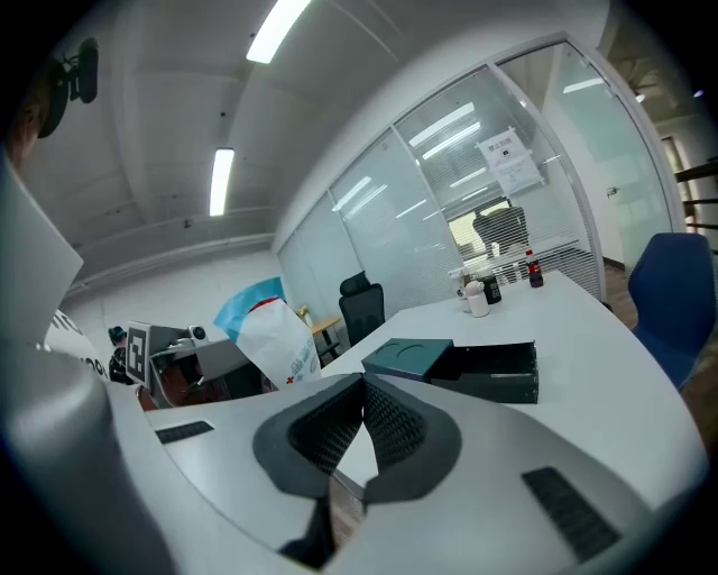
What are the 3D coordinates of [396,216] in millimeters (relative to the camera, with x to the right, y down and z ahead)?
(336, -708, 1563)

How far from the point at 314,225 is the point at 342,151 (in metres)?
1.100

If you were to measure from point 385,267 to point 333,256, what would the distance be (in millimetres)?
845

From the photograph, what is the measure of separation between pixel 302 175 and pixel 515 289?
9.489 ft

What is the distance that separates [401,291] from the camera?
1772mm

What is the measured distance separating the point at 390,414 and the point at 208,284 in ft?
12.800

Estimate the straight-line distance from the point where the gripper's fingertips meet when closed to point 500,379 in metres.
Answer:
0.292

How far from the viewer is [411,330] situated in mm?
765

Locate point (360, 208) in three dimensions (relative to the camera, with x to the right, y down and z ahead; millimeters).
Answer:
(-16, -908, 1808)

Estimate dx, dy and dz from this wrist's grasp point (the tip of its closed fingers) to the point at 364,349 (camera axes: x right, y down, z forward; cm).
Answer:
(1.6, 23.6, 66.8)

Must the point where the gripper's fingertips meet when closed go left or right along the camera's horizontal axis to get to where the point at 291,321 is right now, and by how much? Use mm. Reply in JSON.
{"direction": "left", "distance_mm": 57}

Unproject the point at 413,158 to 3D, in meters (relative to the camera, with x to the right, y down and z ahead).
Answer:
(0.461, -1.166, 1.273)

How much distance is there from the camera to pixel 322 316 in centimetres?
293.7

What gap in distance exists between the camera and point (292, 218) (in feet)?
8.961

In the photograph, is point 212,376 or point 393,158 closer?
point 212,376

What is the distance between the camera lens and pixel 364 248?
193.4 cm

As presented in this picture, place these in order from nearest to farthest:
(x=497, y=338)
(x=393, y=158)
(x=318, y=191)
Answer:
(x=497, y=338), (x=393, y=158), (x=318, y=191)

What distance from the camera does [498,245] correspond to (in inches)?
42.71

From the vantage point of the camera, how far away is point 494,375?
287mm

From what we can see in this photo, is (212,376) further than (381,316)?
No

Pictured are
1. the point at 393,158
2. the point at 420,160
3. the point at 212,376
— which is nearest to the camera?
the point at 212,376

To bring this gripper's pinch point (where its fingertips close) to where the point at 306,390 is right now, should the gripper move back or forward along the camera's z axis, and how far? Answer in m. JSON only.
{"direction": "back", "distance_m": 0.025}

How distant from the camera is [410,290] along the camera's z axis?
5.582ft

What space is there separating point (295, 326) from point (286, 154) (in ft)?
10.626

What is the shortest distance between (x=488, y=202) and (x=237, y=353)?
5.175 feet

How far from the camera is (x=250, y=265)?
3210mm
